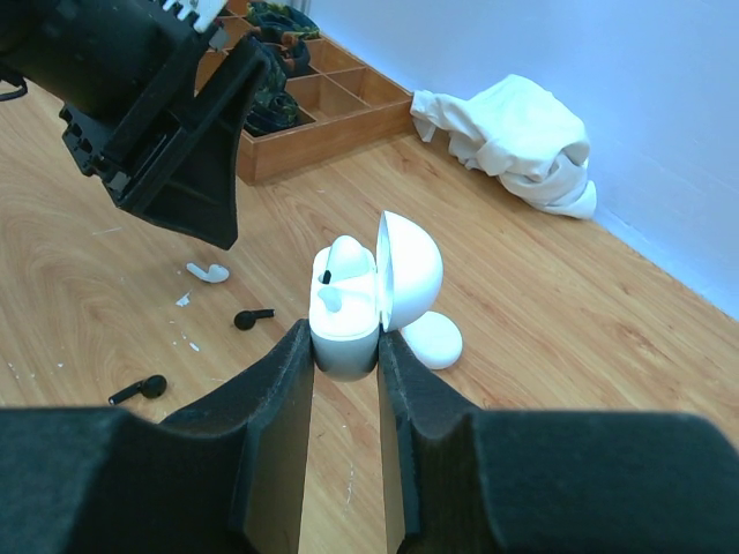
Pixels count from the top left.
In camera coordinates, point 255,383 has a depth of 9.2 centimeters.
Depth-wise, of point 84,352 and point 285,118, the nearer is point 84,352.
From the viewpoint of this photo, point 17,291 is 30.1 centimeters away.
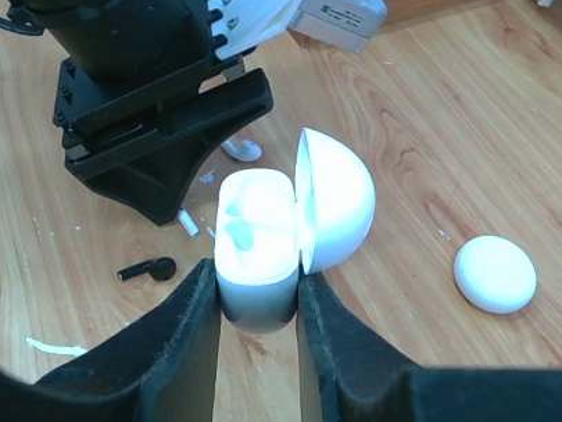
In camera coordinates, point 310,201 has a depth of 12.9 centimeters.
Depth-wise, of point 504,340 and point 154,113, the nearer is point 154,113.
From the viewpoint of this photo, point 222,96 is 23.9 centimeters away.
